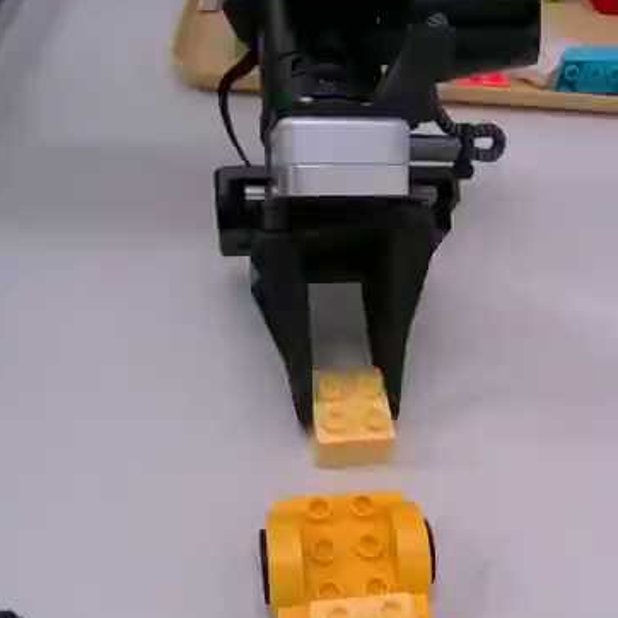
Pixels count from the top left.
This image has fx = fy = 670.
Which vertical edge of the picture, right or left, is nearest to the wooden tray at (x=204, y=46)?
A) left B) right
A)
Compared with panning right, does panning the camera left carry less or more chance of the wooden tray at (x=204, y=46) blocking the middle of the view?
A) less B) more
B)
